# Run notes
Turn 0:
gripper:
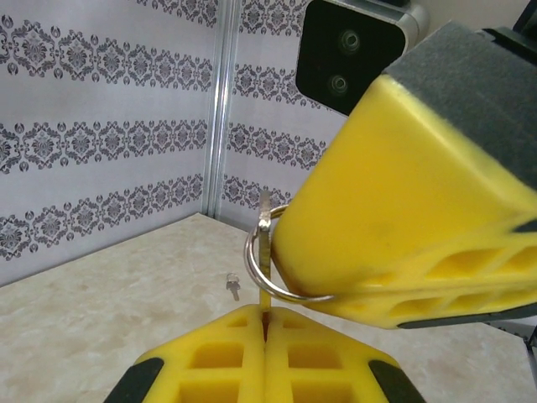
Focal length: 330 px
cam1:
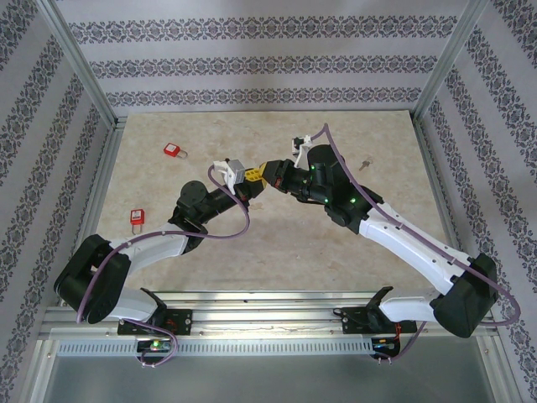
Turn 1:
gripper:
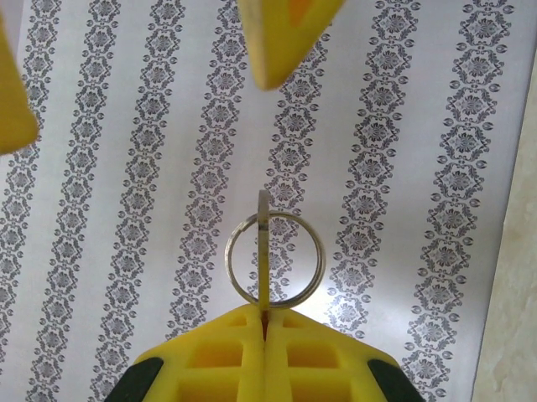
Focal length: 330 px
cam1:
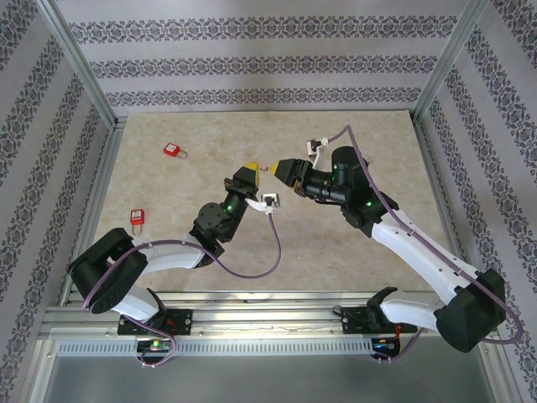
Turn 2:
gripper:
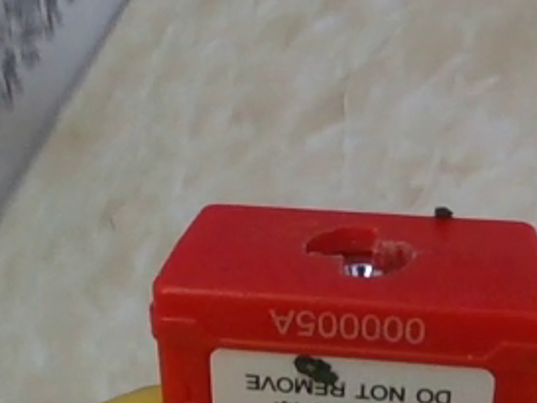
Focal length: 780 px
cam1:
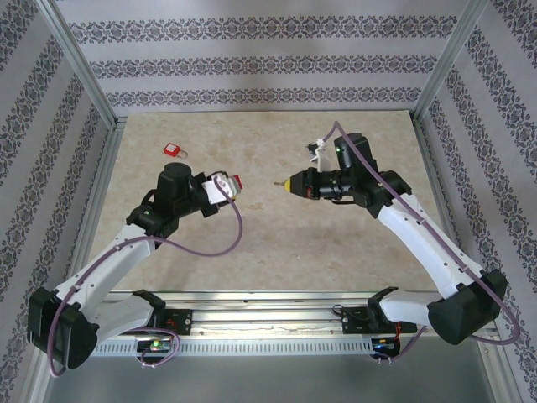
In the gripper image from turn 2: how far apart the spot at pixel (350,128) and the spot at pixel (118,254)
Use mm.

169

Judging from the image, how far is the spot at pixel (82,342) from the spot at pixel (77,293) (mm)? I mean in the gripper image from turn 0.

110

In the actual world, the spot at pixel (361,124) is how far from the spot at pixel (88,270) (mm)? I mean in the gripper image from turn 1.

574

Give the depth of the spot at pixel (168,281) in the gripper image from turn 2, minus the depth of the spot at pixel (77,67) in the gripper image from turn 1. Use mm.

-580

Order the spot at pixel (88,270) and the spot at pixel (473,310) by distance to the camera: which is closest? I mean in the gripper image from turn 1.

spot at pixel (473,310)

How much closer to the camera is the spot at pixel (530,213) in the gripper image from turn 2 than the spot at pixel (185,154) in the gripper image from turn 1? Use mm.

263

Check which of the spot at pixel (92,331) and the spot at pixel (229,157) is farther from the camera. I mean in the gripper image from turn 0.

spot at pixel (229,157)

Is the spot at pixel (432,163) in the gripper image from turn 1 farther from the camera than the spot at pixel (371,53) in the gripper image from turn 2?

Yes.

